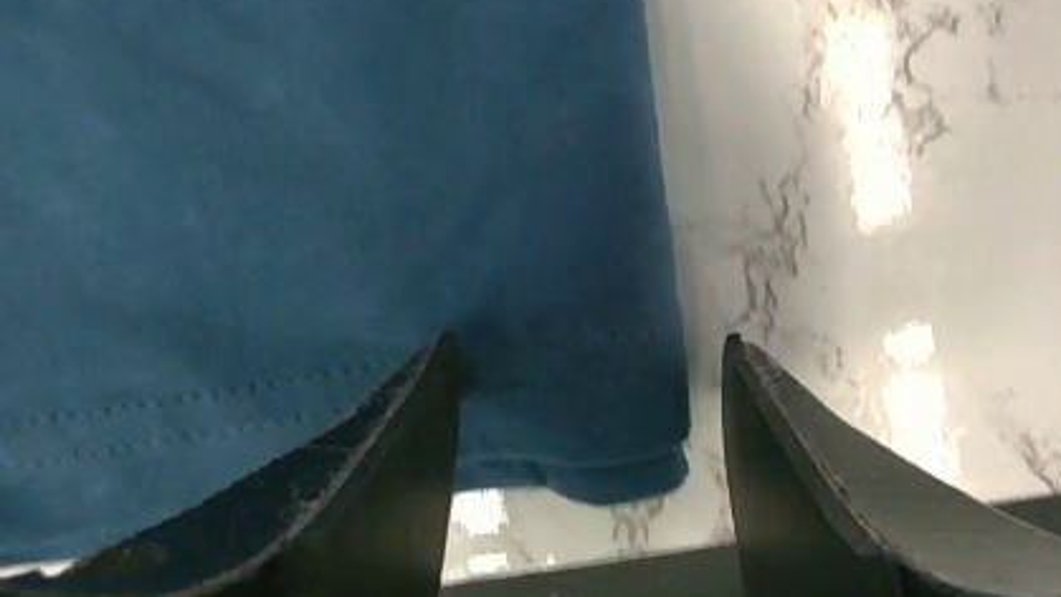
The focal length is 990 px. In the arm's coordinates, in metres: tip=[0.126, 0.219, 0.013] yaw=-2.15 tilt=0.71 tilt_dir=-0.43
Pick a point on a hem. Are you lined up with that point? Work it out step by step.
Hem: at (558, 428)
Spot straight below the gripper: (589, 365)
Offset right in the image ≈ -0.005 m
Offset up in the image ≈ -0.009 m
Image right, in the arm's axes = (cos(yaw), sin(yaw)) = (cos(-2.15), sin(-2.15)) = (-0.547, -0.837)
Image up, in the arm's axes = (-sin(yaw), cos(yaw)) = (0.837, -0.547)
Move = offset right × image right + offset up × image up = -0.005 × (-0.547, -0.837) + (-0.009) × (0.837, -0.547) = (-0.005, 0.009) m
Goal = tip + move = (0.126, 0.219) + (-0.005, 0.009) = (0.121, 0.228) m
Length of the move = √((-0.005)² + 0.009²) = 0.010 m
Lined up (within 0.02 m)? 0.010 < 0.02, so yes
